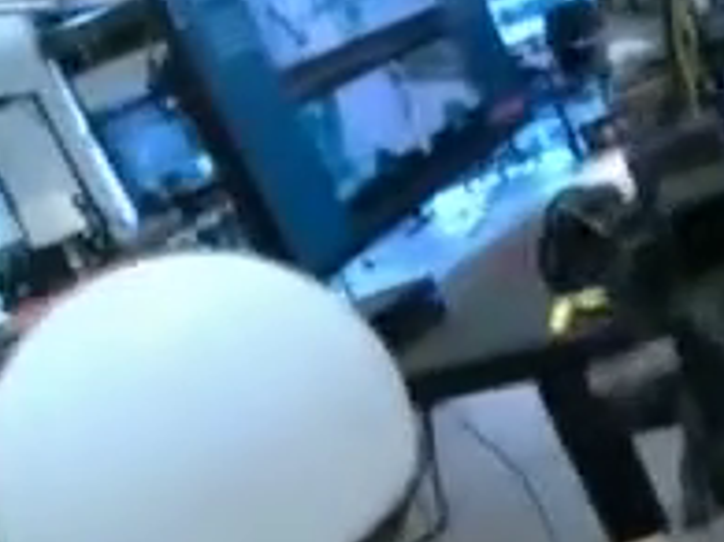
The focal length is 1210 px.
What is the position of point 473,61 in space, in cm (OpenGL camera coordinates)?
(15.7, 28.9, -170.2)

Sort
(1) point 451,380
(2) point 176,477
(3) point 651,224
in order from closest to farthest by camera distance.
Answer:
(2) point 176,477 < (3) point 651,224 < (1) point 451,380

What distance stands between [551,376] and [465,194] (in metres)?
0.454

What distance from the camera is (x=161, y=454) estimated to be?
55.1 centimetres

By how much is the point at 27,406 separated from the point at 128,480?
0.174ft

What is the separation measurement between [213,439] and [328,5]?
0.983 m

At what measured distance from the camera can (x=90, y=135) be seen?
191.65 inches

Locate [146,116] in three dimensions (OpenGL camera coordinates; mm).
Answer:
(-750, 559, -4831)

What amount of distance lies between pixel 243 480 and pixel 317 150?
0.856 metres

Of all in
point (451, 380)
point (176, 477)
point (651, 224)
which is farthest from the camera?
point (451, 380)

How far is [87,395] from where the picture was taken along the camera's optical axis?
55.8cm

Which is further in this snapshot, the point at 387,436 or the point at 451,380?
the point at 451,380

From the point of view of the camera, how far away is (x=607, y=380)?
613mm

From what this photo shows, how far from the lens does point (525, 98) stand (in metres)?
1.794

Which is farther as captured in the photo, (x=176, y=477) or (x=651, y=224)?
(x=651, y=224)

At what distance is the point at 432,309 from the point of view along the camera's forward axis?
1.381m

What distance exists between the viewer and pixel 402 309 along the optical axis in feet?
4.509

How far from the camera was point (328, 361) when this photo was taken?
1.941ft

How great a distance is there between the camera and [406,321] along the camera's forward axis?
1.373 metres

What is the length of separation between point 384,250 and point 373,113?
17.1 centimetres

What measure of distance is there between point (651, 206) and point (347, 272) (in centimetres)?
75.0

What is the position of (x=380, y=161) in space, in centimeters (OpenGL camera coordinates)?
(2.8, 12.8, -147.0)
